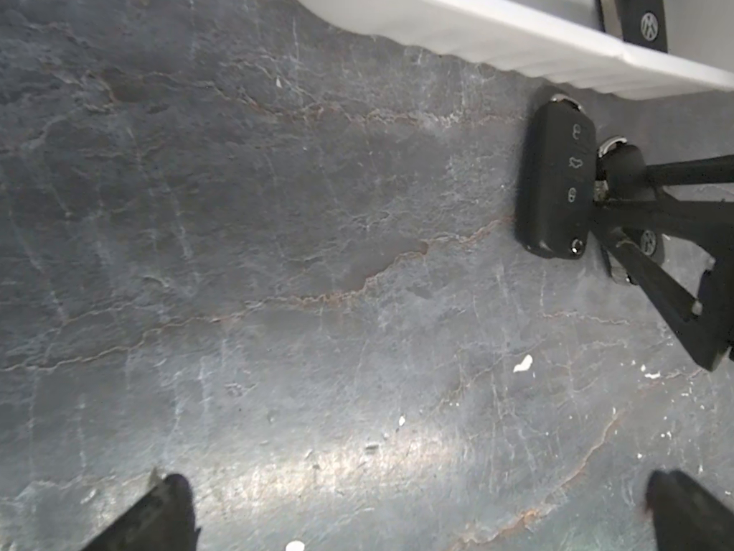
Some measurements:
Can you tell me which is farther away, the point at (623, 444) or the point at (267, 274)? The point at (623, 444) sits farther back.
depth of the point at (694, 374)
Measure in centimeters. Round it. I'd say 28 centimeters.
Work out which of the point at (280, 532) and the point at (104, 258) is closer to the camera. That's the point at (104, 258).
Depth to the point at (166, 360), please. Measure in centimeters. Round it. About 16 centimeters.
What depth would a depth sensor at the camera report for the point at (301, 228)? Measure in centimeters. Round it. Looks like 17 centimeters.
